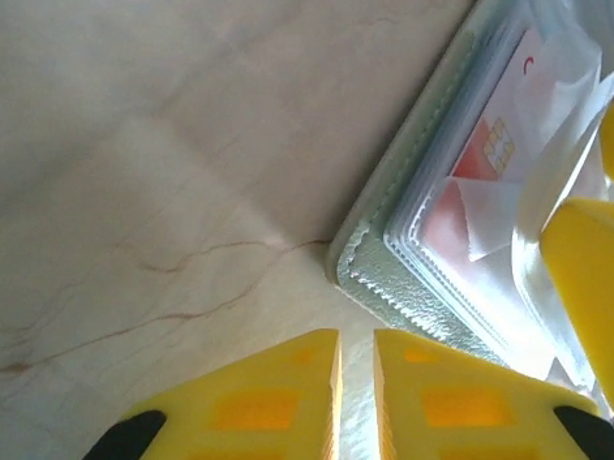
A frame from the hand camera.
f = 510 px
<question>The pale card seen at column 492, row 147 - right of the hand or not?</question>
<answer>Yes.</answer>
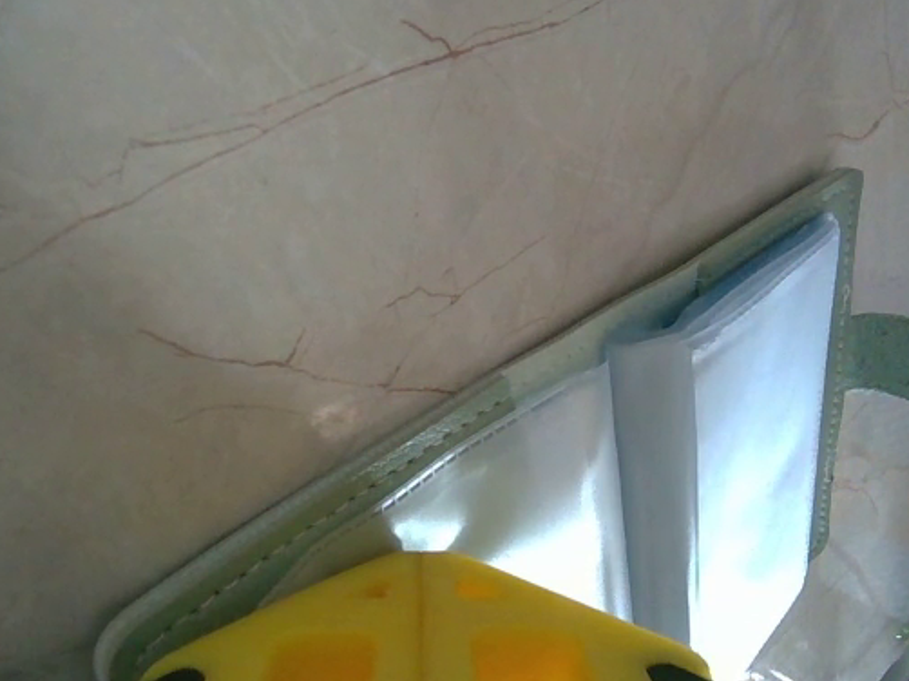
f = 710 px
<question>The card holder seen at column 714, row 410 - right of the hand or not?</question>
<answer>Yes.</answer>
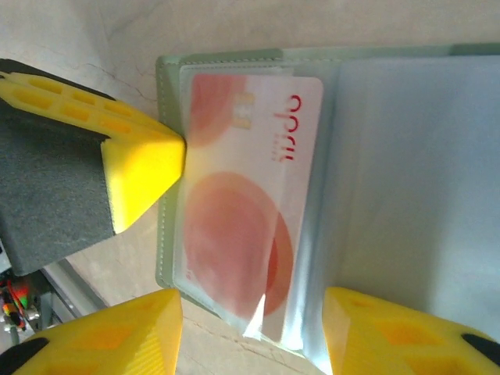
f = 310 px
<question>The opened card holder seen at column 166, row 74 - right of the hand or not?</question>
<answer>No.</answer>
